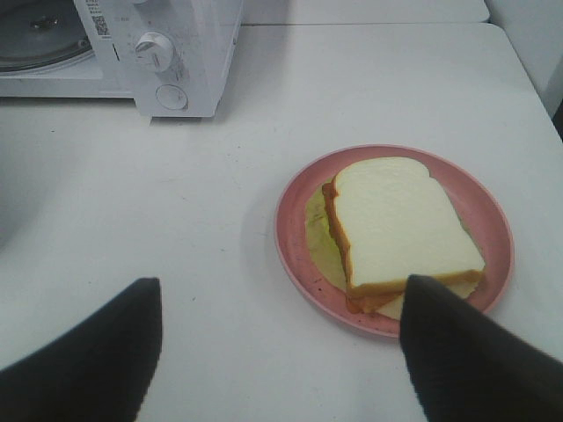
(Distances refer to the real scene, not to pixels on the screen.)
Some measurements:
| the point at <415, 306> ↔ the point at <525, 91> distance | 0.56 meters |
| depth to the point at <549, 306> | 0.38 meters |
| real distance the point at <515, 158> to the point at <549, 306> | 0.18 meters |
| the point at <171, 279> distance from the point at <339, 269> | 0.16 meters |
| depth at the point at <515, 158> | 0.49 meters |
